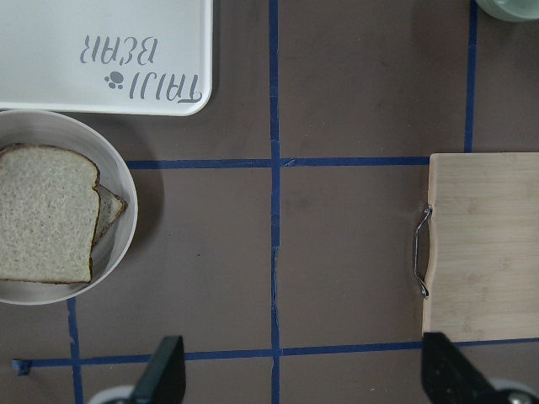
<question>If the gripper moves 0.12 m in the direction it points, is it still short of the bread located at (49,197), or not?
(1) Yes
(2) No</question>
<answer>1</answer>
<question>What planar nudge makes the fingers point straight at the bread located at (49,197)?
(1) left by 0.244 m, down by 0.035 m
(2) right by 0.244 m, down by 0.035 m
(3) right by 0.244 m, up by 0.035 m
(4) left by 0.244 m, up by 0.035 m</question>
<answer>4</answer>
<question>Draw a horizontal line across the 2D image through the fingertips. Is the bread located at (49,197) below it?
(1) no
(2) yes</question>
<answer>1</answer>
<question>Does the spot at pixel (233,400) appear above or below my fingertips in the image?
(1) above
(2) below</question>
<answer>2</answer>
